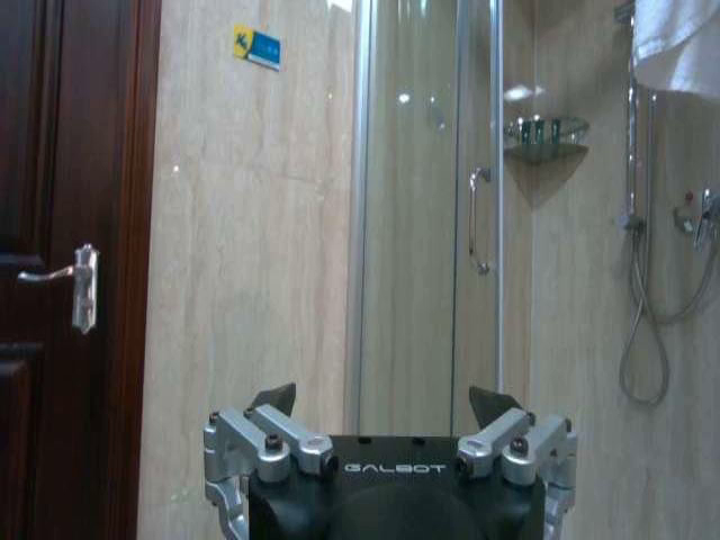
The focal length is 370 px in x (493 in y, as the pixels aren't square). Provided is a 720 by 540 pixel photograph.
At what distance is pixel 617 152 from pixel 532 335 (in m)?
0.572

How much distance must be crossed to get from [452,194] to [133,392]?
0.735 m

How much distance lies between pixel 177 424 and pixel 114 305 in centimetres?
23.6

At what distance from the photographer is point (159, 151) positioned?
81.1 centimetres

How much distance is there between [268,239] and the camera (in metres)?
0.924

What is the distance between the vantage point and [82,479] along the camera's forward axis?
2.648 feet

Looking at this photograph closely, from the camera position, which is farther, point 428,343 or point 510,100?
point 510,100

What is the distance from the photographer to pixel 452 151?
75.3cm

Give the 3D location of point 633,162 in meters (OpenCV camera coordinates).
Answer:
(0.866, -0.265, 1.165)

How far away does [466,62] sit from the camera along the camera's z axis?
2.424ft

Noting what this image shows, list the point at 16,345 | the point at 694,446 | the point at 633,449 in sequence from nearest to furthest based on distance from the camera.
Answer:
1. the point at 16,345
2. the point at 694,446
3. the point at 633,449

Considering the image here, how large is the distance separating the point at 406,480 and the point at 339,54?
1.055 meters

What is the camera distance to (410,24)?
3.182 feet

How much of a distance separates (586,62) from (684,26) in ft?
2.658

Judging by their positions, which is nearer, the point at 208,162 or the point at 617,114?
the point at 208,162

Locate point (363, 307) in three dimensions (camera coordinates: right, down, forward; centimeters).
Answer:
(-0.4, 7.4, 102.1)

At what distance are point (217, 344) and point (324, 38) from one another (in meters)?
0.681

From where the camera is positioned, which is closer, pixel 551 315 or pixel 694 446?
pixel 694 446

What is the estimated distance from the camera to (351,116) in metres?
1.050

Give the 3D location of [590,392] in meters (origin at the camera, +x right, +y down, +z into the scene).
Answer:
(0.781, 0.313, 1.255)

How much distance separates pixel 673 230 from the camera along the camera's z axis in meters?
1.088

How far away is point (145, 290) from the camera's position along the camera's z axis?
2.533ft

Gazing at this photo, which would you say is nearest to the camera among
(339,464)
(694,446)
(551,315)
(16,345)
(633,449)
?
(339,464)
